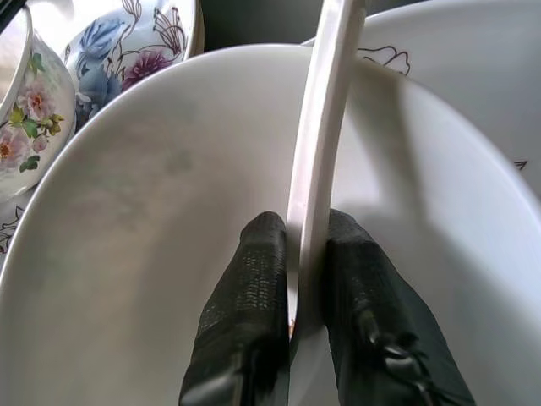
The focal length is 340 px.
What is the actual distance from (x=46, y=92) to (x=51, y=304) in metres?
0.133

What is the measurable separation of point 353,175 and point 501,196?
42mm

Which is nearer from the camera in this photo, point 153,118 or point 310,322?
point 310,322

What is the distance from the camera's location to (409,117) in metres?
0.088

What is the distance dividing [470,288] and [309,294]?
0.043m

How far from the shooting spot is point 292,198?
81 mm

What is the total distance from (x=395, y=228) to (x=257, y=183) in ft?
0.166

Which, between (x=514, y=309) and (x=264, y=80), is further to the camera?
(x=264, y=80)

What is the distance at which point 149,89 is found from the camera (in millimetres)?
108

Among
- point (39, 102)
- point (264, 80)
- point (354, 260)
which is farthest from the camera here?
point (39, 102)

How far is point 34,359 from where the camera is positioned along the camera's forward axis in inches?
3.99

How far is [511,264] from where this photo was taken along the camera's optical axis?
7.7 cm

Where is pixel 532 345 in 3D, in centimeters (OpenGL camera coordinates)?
(5.8, -3.2, -7.4)

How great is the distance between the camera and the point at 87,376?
0.353 feet

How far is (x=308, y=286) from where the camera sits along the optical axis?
0.079 metres

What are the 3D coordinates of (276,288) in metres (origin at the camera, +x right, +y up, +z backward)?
(0.001, -0.017, -0.064)

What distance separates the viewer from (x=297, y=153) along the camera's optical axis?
8.1 centimetres

